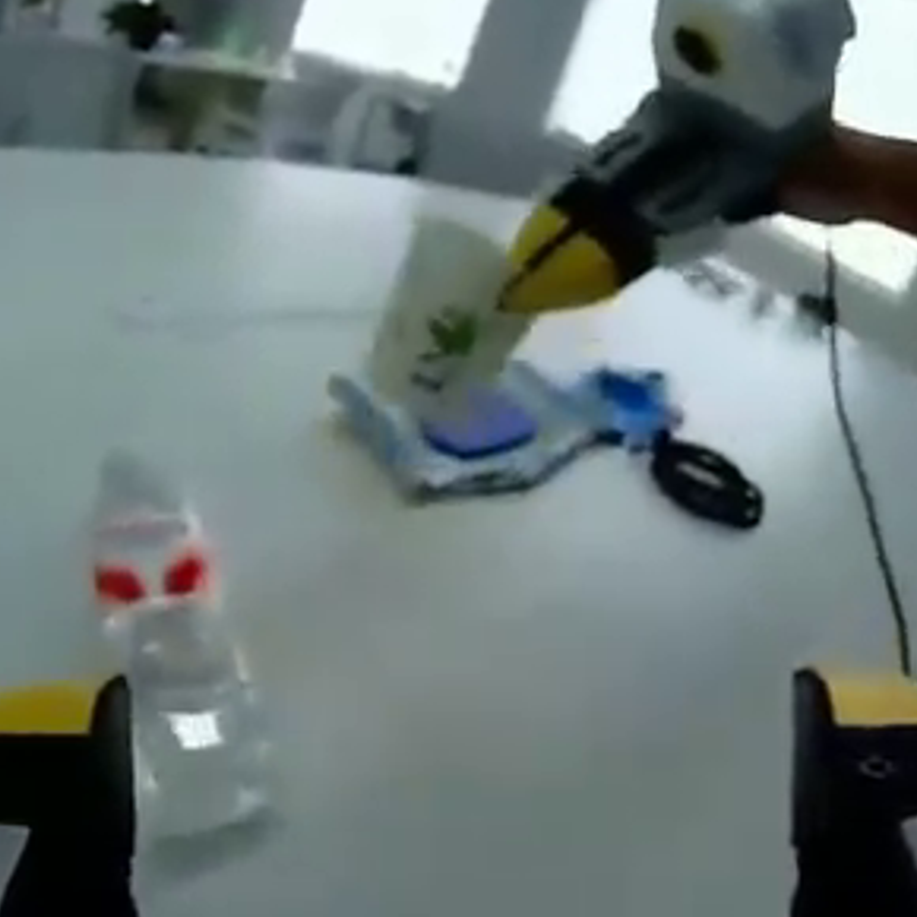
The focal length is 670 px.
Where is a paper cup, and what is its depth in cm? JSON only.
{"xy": [447, 343], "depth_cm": 28.5}
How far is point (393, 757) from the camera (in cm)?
24.3
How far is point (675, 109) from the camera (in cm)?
26.3
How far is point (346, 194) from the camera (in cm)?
105.3
